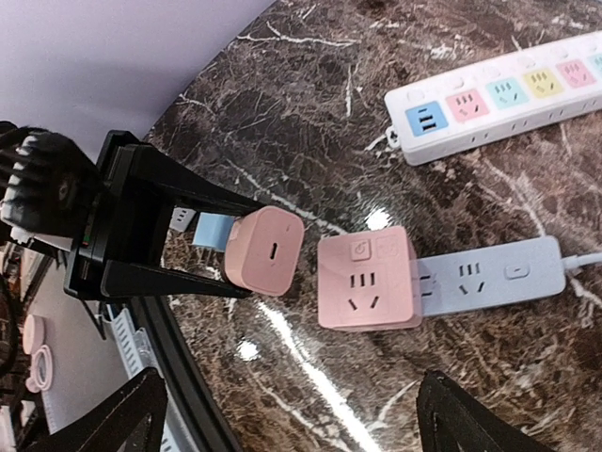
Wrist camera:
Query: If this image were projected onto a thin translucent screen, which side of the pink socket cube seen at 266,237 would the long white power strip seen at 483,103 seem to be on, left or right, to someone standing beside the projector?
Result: right
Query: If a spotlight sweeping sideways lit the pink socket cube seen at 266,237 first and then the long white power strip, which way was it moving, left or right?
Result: right
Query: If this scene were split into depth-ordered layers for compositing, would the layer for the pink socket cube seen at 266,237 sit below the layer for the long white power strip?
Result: no
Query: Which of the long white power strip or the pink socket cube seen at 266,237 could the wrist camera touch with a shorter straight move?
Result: the pink socket cube
